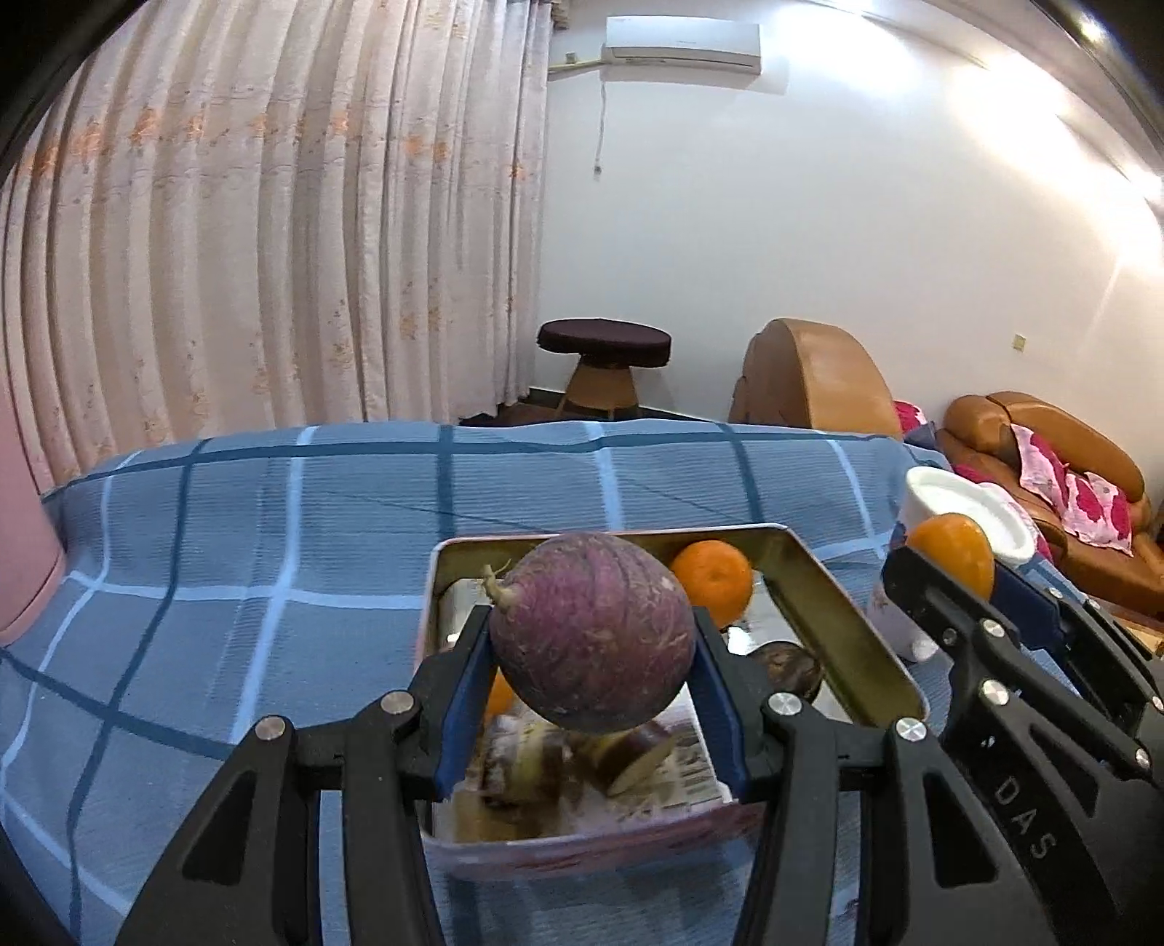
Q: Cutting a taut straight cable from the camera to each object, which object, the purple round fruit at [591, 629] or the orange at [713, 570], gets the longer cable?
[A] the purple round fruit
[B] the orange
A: B
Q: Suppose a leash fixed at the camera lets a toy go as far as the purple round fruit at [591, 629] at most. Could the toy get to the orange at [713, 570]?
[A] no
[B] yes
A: A
